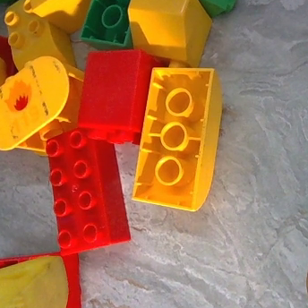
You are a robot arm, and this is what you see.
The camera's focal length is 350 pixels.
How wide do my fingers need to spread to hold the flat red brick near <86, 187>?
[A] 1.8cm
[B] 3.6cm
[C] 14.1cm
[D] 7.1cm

B

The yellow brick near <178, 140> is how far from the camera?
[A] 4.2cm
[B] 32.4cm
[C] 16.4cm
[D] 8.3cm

C

